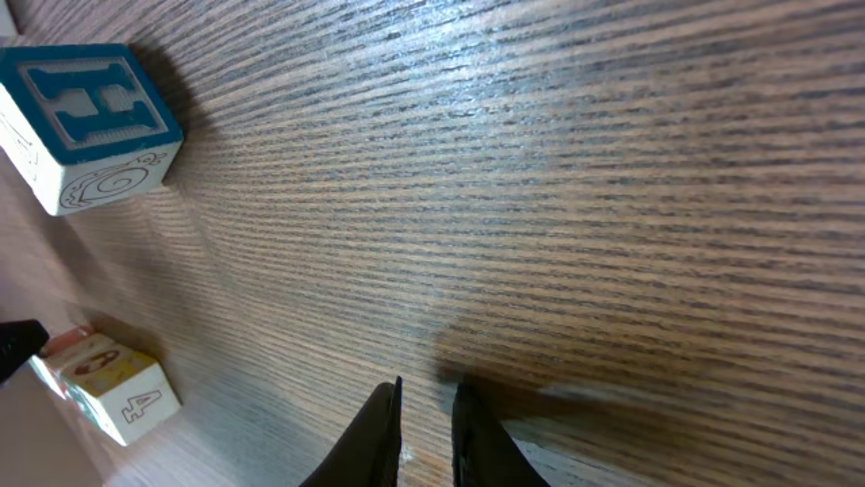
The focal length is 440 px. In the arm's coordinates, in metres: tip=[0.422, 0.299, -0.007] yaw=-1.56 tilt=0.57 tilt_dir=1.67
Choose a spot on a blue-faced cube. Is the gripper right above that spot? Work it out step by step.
Blue-faced cube: pixel (91, 135)
Spot straight below the gripper: (442, 385)
Error right in the picture ≈ -0.085 m
Error up in the picture ≈ 0.049 m
Picture right, in the arm's axes = (cos(yaw), sin(yaw)) = (cos(-1.56), sin(-1.56)) = (0.011, -1.000)
Picture up, in the arm's axes = (-sin(yaw), cos(yaw)) = (1.000, 0.011)
Move = error right × picture right + error up × picture up = -0.085 × (0.011, -1.000) + 0.049 × (1.000, 0.011) = (0.048, 0.086) m
Target = tip + move = (0.422, 0.299) + (0.048, 0.086) = (0.470, 0.385) m
Distance to move = √(0.048² + 0.086²) = 0.098 m
Lined up (within 0.02 m)? 0.098 ≥ 0.02, so no
